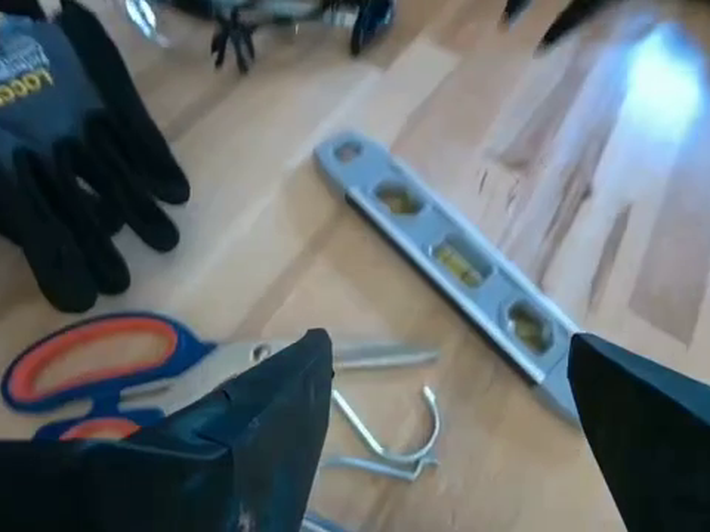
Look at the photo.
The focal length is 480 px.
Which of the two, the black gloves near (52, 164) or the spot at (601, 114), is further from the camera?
spot at (601, 114)
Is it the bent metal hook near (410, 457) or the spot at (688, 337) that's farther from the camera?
spot at (688, 337)
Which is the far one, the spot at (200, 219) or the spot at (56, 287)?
spot at (200, 219)
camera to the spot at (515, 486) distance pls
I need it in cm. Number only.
23.0
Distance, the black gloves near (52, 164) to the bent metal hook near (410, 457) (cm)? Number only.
20.9
